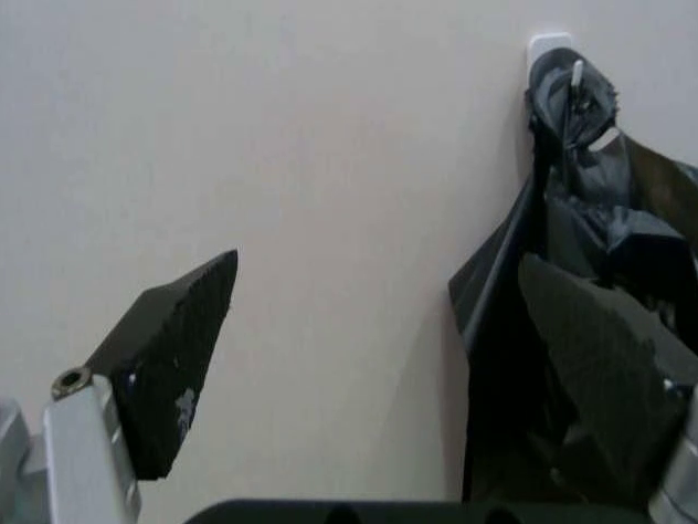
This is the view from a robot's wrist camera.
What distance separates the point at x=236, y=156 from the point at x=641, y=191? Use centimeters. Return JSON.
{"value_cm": 38.2}
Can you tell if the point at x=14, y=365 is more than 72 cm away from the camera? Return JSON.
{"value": false}
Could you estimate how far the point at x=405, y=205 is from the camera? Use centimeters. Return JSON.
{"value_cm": 37.2}
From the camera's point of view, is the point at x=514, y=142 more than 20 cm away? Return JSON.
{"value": true}
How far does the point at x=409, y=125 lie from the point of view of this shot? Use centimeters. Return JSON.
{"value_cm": 36.2}
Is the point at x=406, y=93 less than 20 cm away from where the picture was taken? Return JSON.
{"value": false}
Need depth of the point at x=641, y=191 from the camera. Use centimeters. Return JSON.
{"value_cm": 33.8}
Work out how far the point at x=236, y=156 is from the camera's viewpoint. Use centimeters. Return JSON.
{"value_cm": 33.7}
